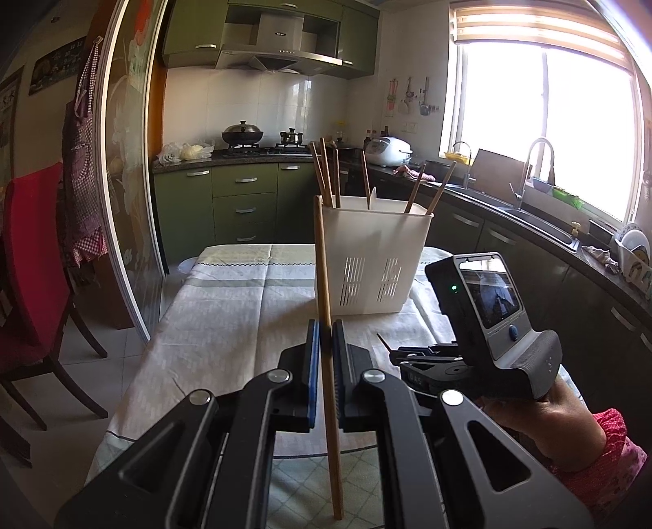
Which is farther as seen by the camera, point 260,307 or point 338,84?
point 338,84

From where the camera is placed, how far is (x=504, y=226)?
762 mm

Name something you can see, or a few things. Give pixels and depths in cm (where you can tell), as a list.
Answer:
- cloth-covered table (228, 301): 36.0 cm
- pink sleeve (602, 476)
- white slotted utensil holder (371, 260): 31.2 cm
- wooden chopstick (322, 260)
- red chair (32, 264)
- sliding glass door (126, 195)

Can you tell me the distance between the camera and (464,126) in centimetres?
137.3

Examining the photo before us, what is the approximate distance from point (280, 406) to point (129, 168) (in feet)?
4.119

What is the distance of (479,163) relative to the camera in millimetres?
1243

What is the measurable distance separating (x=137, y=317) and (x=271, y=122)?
189.1 cm

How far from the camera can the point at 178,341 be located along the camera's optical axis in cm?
27.4

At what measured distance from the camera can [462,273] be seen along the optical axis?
14.7 cm

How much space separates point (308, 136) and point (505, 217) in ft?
6.285

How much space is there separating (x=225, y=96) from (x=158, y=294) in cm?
163.8

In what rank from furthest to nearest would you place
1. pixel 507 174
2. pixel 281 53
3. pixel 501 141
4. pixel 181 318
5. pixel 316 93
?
pixel 316 93
pixel 281 53
pixel 501 141
pixel 507 174
pixel 181 318

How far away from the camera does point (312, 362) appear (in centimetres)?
8.8

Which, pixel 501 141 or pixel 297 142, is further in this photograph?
pixel 297 142

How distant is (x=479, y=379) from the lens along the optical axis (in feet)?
0.409

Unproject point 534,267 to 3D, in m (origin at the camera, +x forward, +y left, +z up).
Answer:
(0.670, -0.757, -0.004)

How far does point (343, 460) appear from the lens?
174 mm

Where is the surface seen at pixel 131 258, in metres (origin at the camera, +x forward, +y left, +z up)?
(0.824, 0.803, 0.034)
